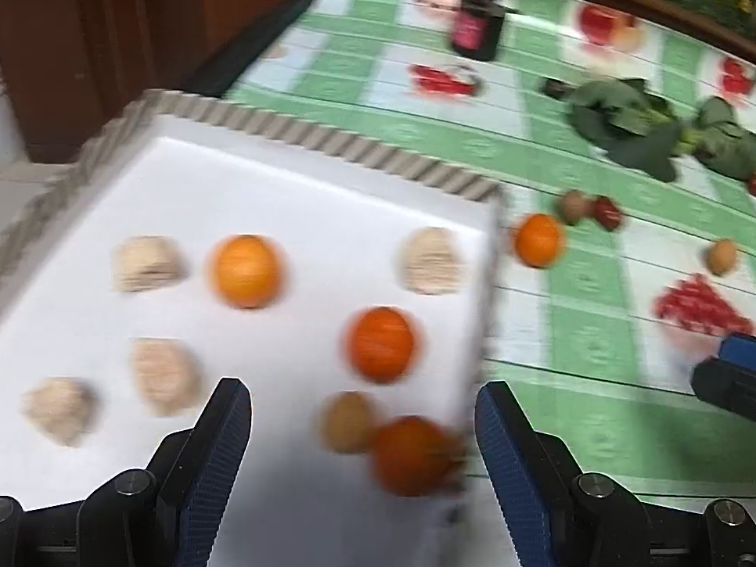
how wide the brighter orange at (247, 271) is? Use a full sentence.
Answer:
The real-world width of the brighter orange at (247, 271) is close to 3 centimetres.
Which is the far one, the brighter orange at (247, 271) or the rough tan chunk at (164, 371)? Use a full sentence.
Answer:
Of the pair the brighter orange at (247, 271) and the rough tan chunk at (164, 371), the one farther out is the brighter orange.
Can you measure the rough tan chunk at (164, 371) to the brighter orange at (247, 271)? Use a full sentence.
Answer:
From the rough tan chunk at (164, 371) to the brighter orange at (247, 271) it is 6 centimetres.
